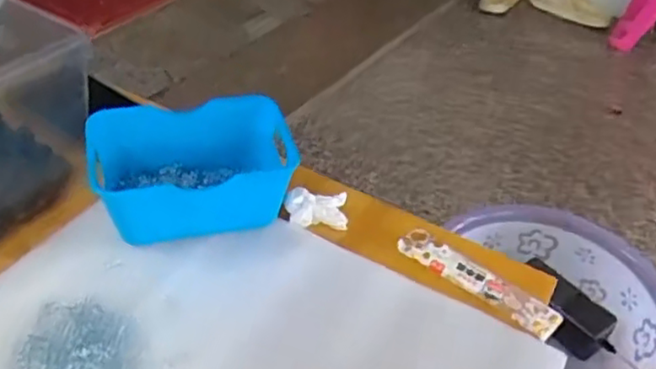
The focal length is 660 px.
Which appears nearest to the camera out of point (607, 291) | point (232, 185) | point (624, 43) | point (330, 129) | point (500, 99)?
point (232, 185)

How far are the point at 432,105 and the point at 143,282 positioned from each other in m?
1.058

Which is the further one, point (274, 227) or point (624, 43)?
point (624, 43)

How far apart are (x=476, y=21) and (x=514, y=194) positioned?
63.4cm

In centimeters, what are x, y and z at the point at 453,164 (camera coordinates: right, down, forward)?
(26.6, -4.2, 140.7)

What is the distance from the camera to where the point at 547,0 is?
77.19 inches

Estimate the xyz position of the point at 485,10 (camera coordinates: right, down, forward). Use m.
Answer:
(0.454, -0.502, 1.910)

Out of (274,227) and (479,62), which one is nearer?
(274,227)

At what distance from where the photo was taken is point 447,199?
4.340ft

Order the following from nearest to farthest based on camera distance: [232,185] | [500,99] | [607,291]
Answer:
1. [232,185]
2. [607,291]
3. [500,99]

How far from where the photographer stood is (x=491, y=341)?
477 millimetres

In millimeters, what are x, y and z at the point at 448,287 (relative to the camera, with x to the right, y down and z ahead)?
(93, 80, 511)

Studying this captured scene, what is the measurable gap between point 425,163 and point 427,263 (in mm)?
861

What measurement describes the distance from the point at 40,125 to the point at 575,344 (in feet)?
2.132

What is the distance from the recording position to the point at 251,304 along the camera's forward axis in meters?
0.469

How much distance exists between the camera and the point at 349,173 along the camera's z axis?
4.280 ft

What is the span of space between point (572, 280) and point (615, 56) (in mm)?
1189

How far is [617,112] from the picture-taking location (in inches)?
63.82

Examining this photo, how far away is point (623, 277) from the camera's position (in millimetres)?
841

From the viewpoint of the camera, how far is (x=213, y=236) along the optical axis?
0.510 meters

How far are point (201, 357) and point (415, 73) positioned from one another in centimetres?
114.7

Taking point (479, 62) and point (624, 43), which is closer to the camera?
point (479, 62)

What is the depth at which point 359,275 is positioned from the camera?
0.504 meters
